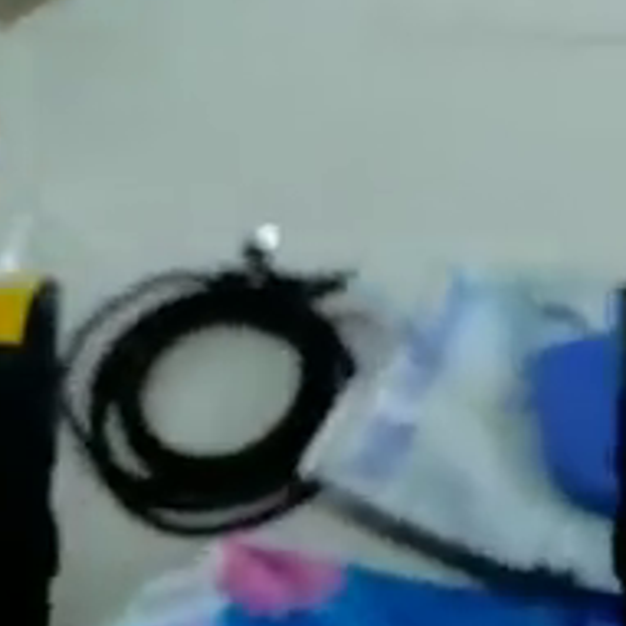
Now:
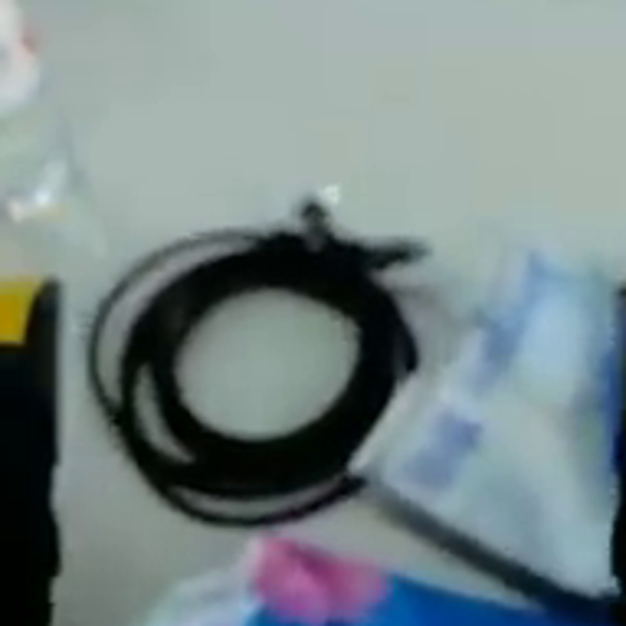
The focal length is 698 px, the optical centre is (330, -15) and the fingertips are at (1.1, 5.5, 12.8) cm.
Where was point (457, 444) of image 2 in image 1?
[394, 442]
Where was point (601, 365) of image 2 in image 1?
[523, 365]
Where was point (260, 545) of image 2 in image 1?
[222, 548]
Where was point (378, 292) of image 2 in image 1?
[318, 320]
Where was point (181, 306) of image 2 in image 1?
[142, 345]
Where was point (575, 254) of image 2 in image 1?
[495, 266]
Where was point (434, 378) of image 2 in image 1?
[369, 386]
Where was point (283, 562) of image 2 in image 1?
[245, 561]
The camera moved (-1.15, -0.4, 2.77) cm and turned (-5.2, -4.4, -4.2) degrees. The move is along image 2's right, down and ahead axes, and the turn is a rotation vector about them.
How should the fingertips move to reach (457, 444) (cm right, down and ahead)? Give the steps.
Match in image 1: (394, 442)
Lens distortion: large, but it has little effect on this depth
Without the rotation = (394, 442) rotated by (5.2, 4.4, 4.2) degrees = (414, 365)
Shift in y = 365 - 444 = -79 px
Pixels from centre = 365 - (-15) = 380 px
Depth = (focal length * move down - pixels from centre * move ahead) / shift = (698 * (-0.4) - 380 * 2.77) / (-79) = (-279.2 - 1052.6) / (-79) = -1331.8 / (-79) = 16.9 cm
Right of the camera: about 3.7 cm
Down from the camera: about 13.4 cm
From the fingertips = (right, down, depth) - fingertips = (3.7, 13.4, 16.9) - (1.1, 5.5, 12.8) = (2.6, 7.9, 4.1) cm
Between the fingers? no
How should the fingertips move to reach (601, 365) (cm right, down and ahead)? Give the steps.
Match in image 1: (523, 365)
Lens distortion: too large to triangulate
Depth by eye: about 17.9 cm
Right of the camera: about 8.3 cm
Down from the camera: about 11.6 cm
From the fingertips = (right, down, depth) - fingertips = (8.3, 11.6, 17.9) - (1.1, 5.5, 12.8) = (7.2, 6.1, 5.1) cm
Between the fingers? no
